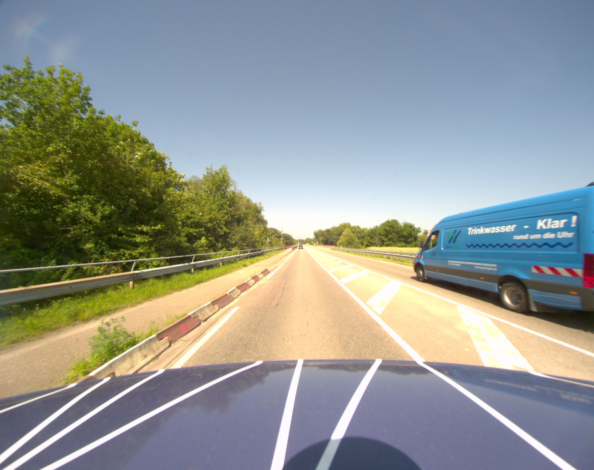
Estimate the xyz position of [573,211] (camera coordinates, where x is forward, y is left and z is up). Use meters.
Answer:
(4.06, -4.91, 0.40)

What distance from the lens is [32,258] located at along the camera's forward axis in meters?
6.90

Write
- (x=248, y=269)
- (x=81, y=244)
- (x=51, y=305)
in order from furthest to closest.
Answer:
(x=248, y=269) → (x=81, y=244) → (x=51, y=305)

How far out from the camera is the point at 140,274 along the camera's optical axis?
7937 millimetres

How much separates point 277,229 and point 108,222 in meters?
59.8

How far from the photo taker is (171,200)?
1177 cm

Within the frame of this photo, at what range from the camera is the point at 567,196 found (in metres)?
4.21

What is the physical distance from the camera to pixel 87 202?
7.95 meters

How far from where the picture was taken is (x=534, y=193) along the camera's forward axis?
15.9 feet

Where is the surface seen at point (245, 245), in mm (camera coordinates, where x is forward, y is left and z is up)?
(23864, 5332, -1138)

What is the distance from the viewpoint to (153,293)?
7.34 m

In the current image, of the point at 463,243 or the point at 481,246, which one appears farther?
the point at 463,243

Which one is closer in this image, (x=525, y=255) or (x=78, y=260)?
(x=525, y=255)

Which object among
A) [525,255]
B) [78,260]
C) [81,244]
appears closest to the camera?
[525,255]

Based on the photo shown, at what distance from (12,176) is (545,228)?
1255cm

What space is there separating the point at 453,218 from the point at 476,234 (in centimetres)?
122

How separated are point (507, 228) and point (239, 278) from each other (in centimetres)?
1033

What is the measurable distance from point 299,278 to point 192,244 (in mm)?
10191

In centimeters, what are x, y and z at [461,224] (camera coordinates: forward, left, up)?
(698, -498, 30)

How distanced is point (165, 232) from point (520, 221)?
1335 cm

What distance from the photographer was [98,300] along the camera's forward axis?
231 inches

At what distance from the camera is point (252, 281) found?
950 centimetres

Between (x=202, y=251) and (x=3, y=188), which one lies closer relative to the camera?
(x=3, y=188)
